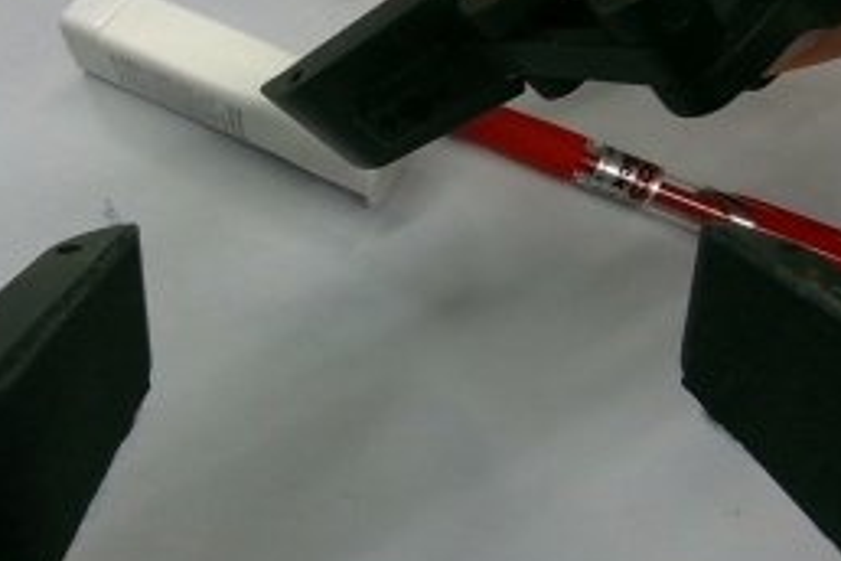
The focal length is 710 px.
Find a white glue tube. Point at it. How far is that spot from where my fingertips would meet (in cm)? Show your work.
Where the fingertips would meet: at (421, 259), depth ≈ 11.4 cm
White glue tube: at (171, 57), depth ≈ 16.8 cm
Ahead = object depth - fingertip depth = 16.8 - 11.4 = 5.4 cm
Right of the fingertips ≈ -5.5 cm
Down from the fingertips ≈ -4.4 cm
Total distance = √(ahead² + right² + down²) = √(5.4² + (-5.5)² + (-4.4)²) = 8.9 cm
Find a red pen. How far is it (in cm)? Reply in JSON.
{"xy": [542, 145], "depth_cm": 17.7}
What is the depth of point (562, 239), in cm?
17.4
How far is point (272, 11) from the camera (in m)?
0.202
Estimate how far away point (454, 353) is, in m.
0.159
